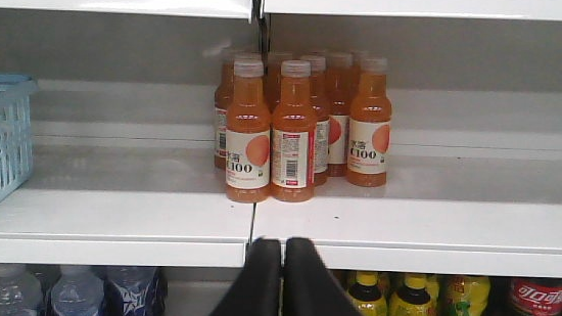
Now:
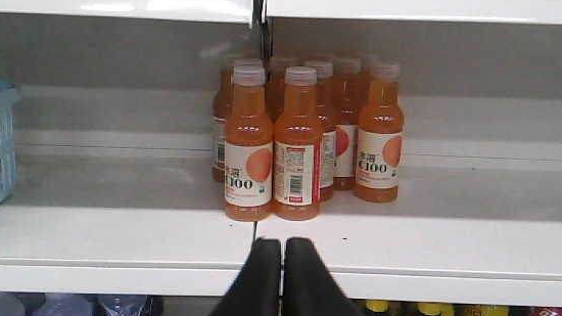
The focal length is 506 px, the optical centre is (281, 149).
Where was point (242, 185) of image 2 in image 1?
[242, 169]
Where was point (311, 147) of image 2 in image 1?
[305, 134]
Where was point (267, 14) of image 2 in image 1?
[264, 11]
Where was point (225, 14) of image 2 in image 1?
[225, 11]
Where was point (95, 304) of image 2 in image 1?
[106, 282]
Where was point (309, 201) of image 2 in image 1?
[304, 184]
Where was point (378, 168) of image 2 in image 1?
[368, 154]
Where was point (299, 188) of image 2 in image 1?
[295, 172]
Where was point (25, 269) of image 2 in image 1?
[45, 243]
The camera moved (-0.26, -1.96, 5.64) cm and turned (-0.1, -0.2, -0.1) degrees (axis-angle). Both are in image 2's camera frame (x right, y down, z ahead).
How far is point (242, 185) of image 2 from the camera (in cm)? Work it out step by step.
Same point in image 1: (242, 169)
Lens distortion: small
Corrected for the turn = (242, 169) rotated by (0.1, 0.2, 0.1) degrees = (244, 168)
Shift in y = 168 − 185 = -17 px
Pixels from centre = 168 − 149 = 19 px
Depth = (focal length × move down − pixels from centre × move ahead) / shift = (506 × (-1.96) − 19 × 5.64) / (-17) = (-991.76 − 107.16) / (-17) = -1098.92 / (-17) = 64.6 cm
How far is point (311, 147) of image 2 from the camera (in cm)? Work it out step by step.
Same point in image 1: (305, 134)
Lens distortion: small
Corrected for the turn = (305, 134) rotated by (0.1, 0.2, 0.1) degrees = (307, 133)
Shift in y = 133 − 147 = -14 px
Pixels from centre = 133 − 149 = -16 px
Depth = (focal length × move down − pixels from centre × move ahead) / shift = (506 × (-1.96) − (-16) × 5.64) / (-14) = (-991.76 − (-90.24)) / (-14) = -901.52 / (-14) = 64.4 cm
